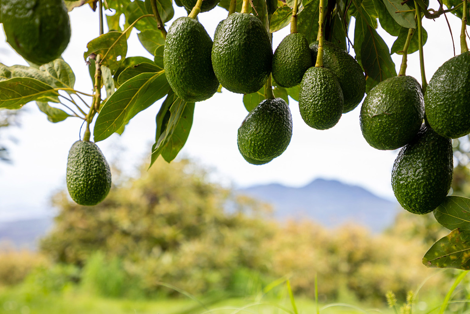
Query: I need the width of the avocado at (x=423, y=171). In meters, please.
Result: 0.066
